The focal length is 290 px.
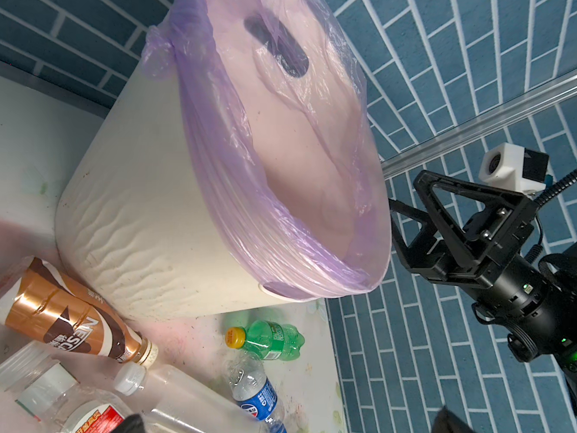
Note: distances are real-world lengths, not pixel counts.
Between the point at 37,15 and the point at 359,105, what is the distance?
360mm

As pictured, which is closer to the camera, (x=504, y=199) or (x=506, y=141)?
(x=504, y=199)

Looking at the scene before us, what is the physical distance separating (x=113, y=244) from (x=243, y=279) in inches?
5.02

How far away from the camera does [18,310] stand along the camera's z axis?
239mm

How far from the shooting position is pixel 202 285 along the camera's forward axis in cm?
22.2

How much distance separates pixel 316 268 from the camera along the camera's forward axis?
169 mm

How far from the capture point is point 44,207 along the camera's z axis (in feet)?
1.105

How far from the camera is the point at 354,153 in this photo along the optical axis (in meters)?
0.357

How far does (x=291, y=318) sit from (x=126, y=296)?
400mm

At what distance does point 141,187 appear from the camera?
202 mm

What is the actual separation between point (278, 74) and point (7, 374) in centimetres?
38.4

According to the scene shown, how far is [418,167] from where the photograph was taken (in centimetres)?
73.8

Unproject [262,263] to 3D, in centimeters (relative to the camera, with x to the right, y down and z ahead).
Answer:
(-1.6, 2.8, 17.2)

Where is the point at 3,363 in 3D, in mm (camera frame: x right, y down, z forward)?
(-272, 131, 261)

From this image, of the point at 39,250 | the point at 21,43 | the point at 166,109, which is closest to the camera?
the point at 166,109

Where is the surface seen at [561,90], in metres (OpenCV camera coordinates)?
(0.513, -0.215, 0.586)

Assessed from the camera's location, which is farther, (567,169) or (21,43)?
(567,169)

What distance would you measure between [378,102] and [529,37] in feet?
0.743

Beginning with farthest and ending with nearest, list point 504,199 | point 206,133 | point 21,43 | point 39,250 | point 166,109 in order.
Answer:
point 21,43, point 39,250, point 504,199, point 166,109, point 206,133

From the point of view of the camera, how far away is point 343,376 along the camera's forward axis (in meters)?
0.755

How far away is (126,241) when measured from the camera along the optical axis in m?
0.232

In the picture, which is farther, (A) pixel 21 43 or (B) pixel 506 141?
(B) pixel 506 141

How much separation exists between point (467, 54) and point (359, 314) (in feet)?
1.830
